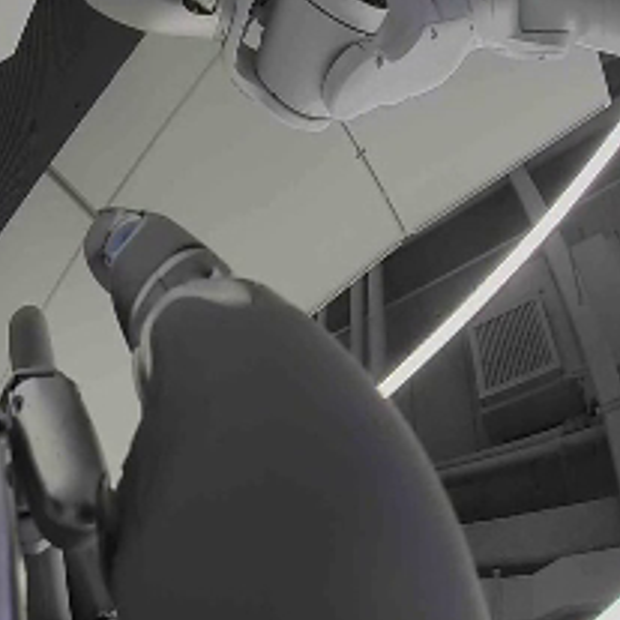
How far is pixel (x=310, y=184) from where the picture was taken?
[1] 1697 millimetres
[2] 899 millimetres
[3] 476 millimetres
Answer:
[1] 1697 millimetres
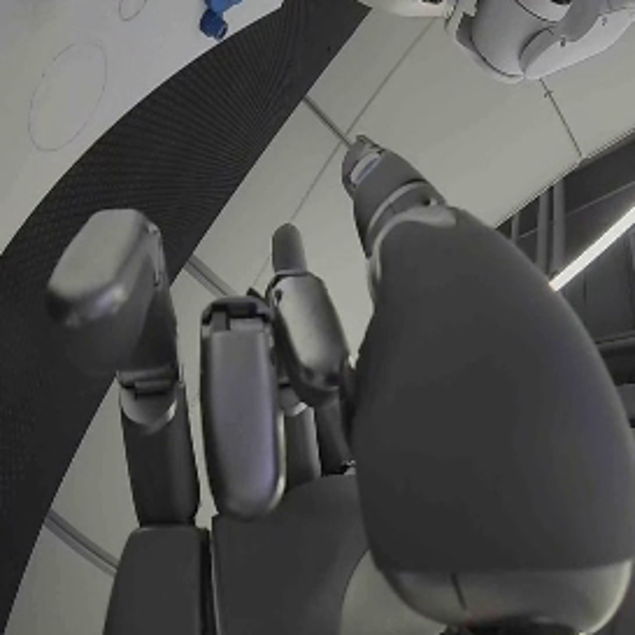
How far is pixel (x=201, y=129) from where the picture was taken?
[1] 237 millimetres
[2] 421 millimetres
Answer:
[2] 421 millimetres
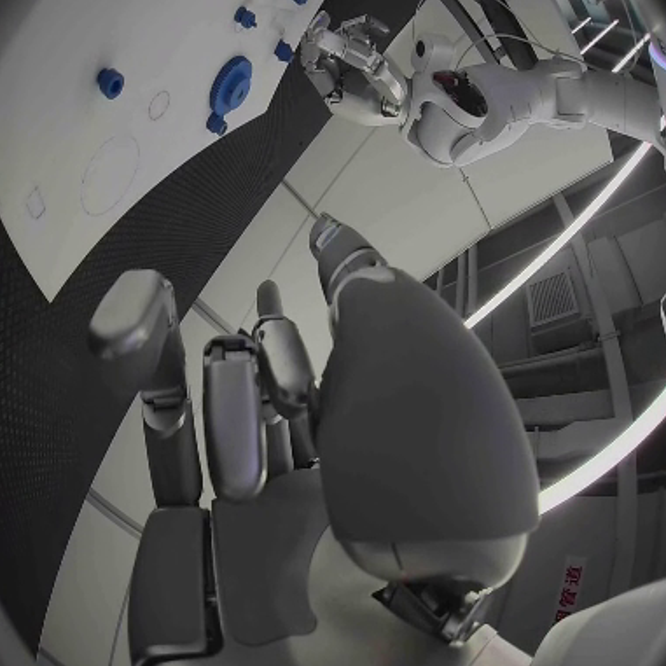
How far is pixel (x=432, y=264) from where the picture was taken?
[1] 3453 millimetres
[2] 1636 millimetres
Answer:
[2] 1636 millimetres
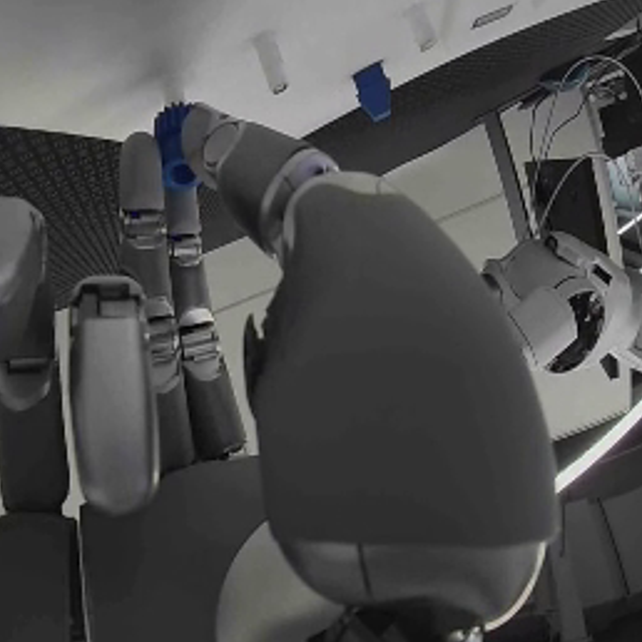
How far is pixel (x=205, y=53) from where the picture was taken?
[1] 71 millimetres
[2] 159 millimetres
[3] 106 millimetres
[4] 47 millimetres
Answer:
[3] 106 millimetres
